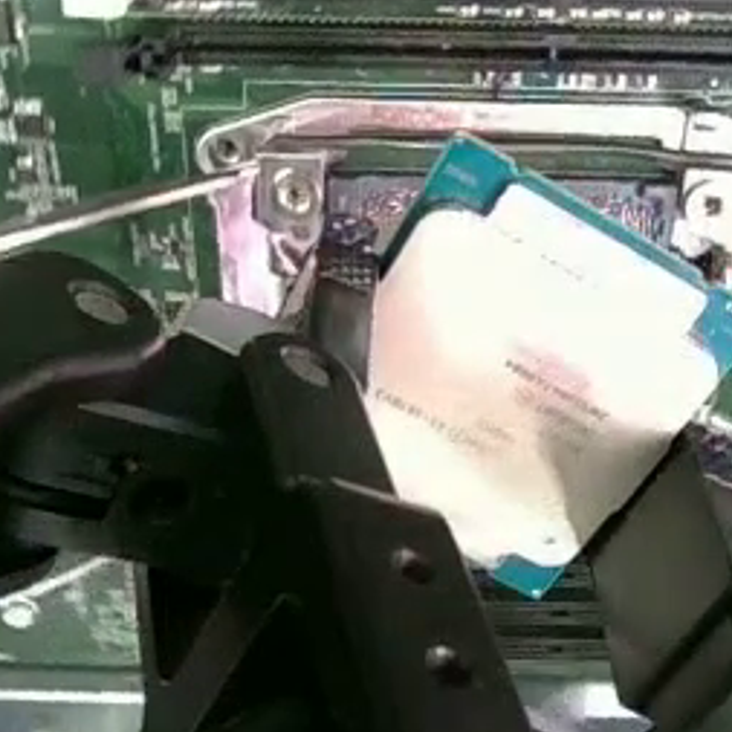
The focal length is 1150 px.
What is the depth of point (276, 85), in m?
0.187
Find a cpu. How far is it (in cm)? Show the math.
Location: (539, 371)
Opposite edges: (375, 287), (656, 461)
Size in the image = sqrt((656 - 375)**2 + (461 - 287)**2) = 331 px
True size ~ 4.3 cm
Distance = focal length * true size / size in the image = 1150 * 4.3 / 331 = 14.9 cm
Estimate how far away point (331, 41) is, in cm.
18.1
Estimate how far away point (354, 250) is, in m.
0.139
